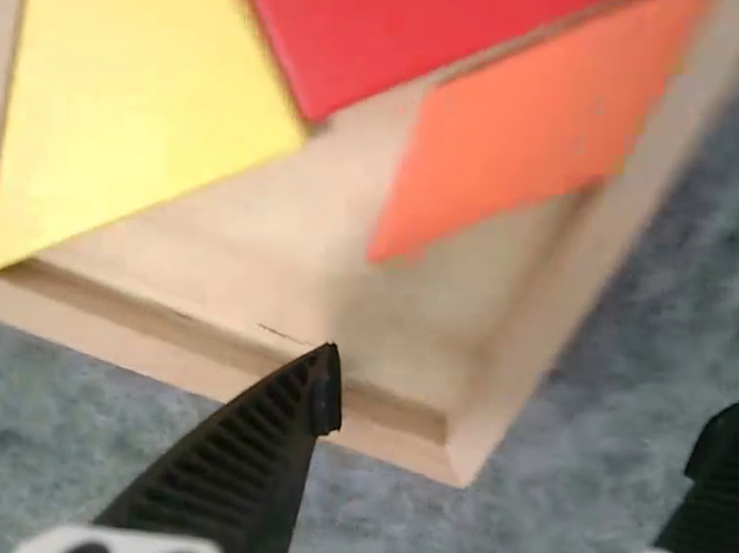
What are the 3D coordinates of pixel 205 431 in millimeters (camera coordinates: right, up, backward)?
(-27, -26, -93)

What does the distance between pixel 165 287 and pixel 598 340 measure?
9.5 cm

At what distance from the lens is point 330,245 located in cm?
11.7

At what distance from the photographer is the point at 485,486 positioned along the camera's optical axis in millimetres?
141

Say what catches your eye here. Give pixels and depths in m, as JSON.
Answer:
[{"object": "tray", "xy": [378, 318], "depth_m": 0.123}]

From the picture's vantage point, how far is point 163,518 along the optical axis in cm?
7.8

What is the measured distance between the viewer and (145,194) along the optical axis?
107 mm

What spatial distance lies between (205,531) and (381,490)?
7.1 centimetres

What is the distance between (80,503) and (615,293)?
0.139 metres

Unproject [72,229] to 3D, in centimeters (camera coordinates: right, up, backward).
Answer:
(-5.7, 0.9, -11.0)

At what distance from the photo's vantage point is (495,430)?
0.130m

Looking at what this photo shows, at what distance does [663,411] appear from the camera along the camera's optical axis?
5.16 inches

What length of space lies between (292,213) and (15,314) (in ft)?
0.198

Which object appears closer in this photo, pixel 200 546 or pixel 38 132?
pixel 200 546

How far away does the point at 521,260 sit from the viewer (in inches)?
4.63

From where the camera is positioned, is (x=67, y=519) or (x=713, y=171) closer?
(x=713, y=171)

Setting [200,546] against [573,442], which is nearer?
[200,546]

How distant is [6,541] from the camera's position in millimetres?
150
